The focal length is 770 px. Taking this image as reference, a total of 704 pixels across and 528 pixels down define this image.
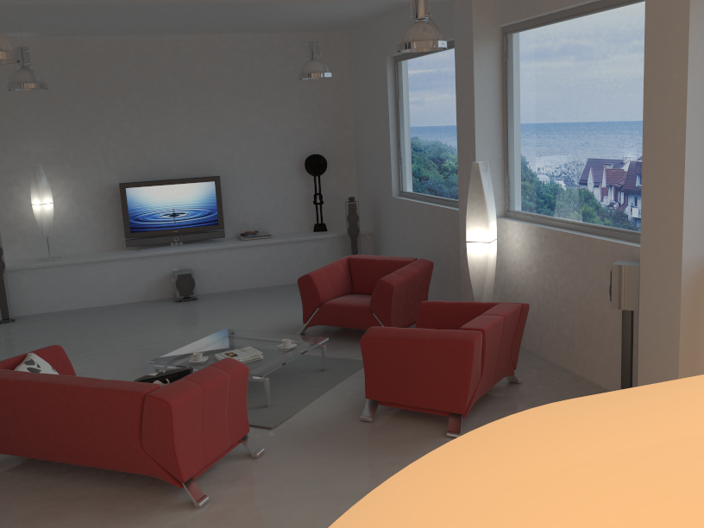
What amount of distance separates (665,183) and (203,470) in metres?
3.47

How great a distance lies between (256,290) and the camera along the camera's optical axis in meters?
10.6

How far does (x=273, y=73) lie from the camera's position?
10.9m

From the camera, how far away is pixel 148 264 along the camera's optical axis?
10215mm

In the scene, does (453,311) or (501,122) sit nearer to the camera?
(453,311)

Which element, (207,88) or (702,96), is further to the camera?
(207,88)

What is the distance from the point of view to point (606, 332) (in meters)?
6.05

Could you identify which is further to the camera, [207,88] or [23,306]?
[207,88]

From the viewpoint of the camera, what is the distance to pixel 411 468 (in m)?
1.16

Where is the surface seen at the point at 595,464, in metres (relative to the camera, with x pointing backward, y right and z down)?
(-1.02, 0.33, 0.27)

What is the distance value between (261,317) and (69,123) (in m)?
3.86

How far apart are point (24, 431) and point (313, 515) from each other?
200cm

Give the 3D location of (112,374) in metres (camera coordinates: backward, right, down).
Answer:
(-7.19, -2.26, 1.04)

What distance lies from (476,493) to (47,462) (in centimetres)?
495

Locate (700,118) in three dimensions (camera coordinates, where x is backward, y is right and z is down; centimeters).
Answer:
(-475, 215, -90)

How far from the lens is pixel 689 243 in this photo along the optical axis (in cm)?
488

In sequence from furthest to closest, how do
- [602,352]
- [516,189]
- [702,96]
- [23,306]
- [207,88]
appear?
1. [207,88]
2. [23,306]
3. [516,189]
4. [602,352]
5. [702,96]

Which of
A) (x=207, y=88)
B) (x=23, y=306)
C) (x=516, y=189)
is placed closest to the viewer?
(x=516, y=189)

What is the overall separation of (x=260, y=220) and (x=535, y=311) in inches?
207

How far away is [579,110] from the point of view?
248 inches

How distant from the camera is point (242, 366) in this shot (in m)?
5.12

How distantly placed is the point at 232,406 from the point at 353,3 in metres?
5.32

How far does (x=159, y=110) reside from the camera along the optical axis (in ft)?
34.5
